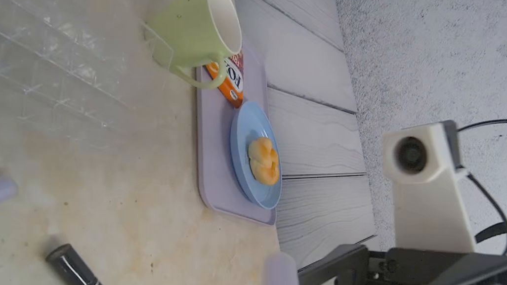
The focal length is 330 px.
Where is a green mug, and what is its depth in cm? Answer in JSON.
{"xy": [200, 29], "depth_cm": 39.0}
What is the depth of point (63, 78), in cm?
30.4
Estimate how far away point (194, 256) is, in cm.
45.5
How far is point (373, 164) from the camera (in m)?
0.75
